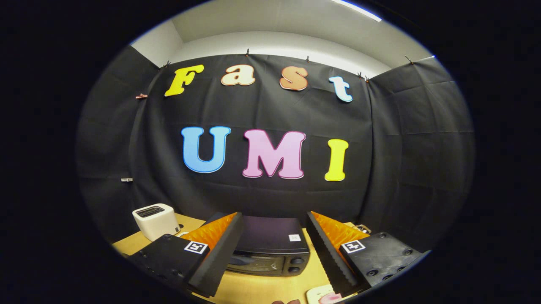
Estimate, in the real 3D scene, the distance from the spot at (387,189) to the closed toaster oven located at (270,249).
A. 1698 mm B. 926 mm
B. 926 mm
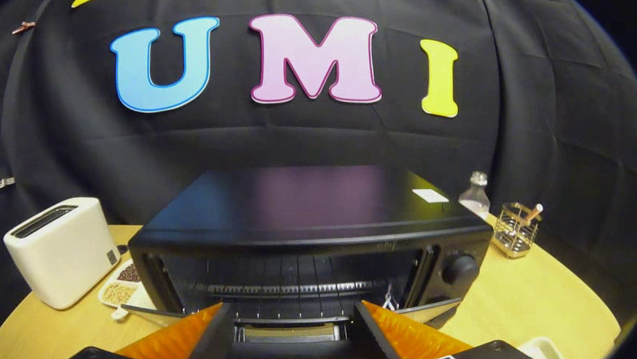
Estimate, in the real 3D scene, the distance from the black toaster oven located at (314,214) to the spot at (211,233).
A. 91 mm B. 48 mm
A. 91 mm
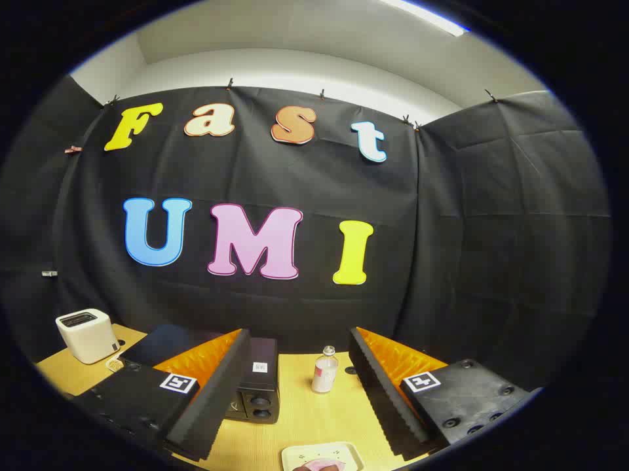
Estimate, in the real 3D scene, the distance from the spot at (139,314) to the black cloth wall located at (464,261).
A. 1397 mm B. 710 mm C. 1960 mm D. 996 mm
A. 1397 mm
